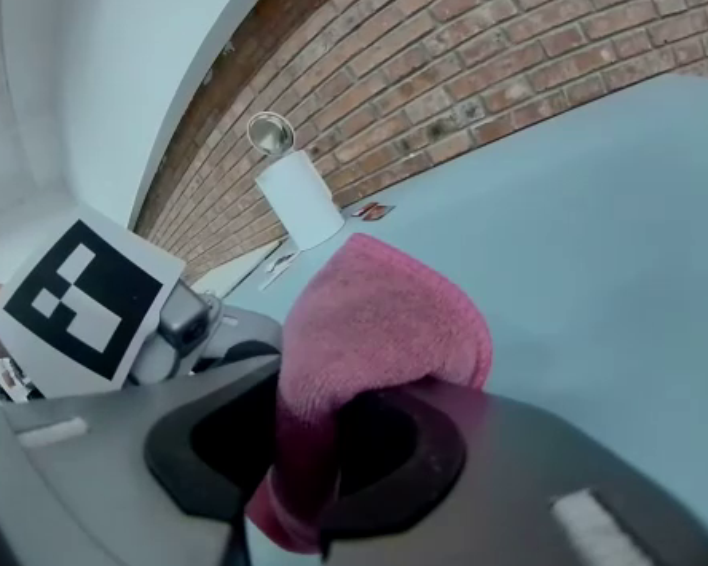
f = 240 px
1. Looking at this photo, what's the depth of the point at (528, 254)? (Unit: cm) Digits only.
20.1
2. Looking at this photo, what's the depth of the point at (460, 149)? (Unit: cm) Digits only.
52.5
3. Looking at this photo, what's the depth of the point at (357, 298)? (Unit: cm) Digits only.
10.0
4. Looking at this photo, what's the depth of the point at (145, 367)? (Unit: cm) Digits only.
8.1
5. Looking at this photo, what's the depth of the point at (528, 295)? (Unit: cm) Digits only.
17.3
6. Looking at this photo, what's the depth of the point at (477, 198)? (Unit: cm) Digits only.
33.2
